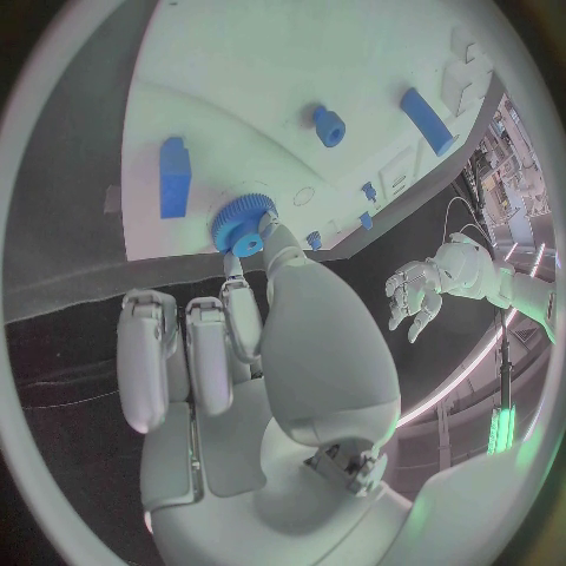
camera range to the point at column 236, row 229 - 0.12 m.
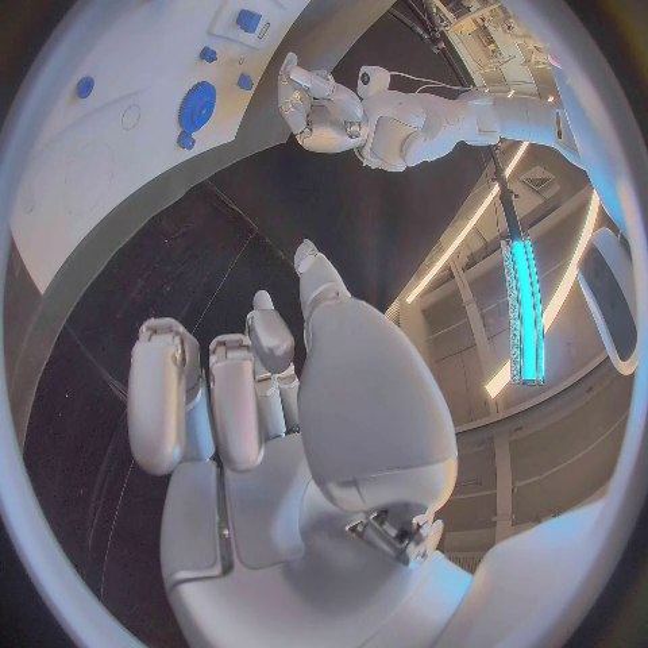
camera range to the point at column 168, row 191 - 0.21 m.
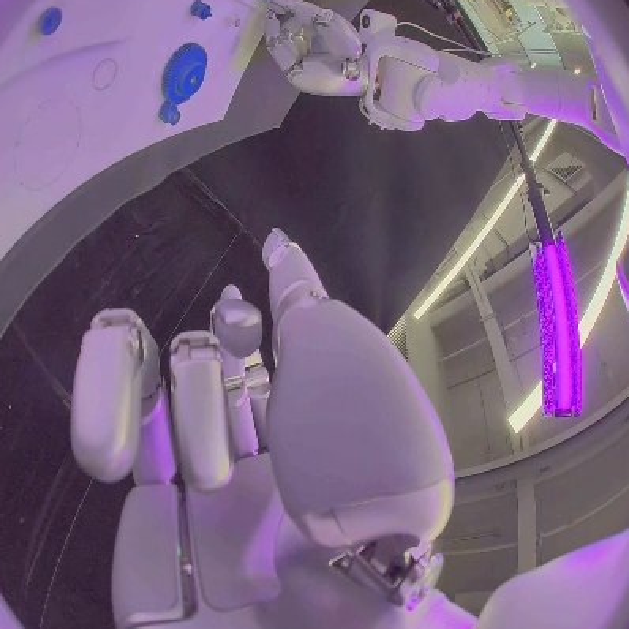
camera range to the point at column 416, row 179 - 1.00 m.
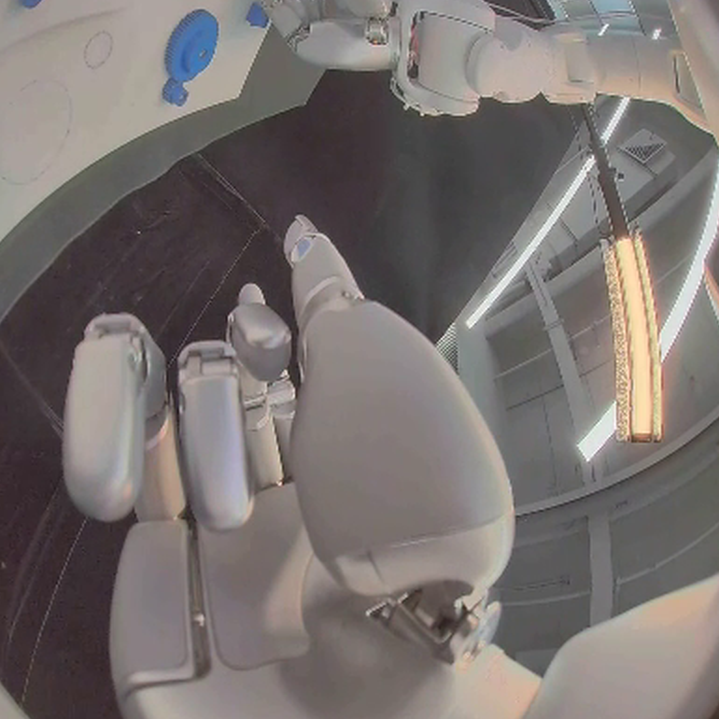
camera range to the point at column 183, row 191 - 0.66 m.
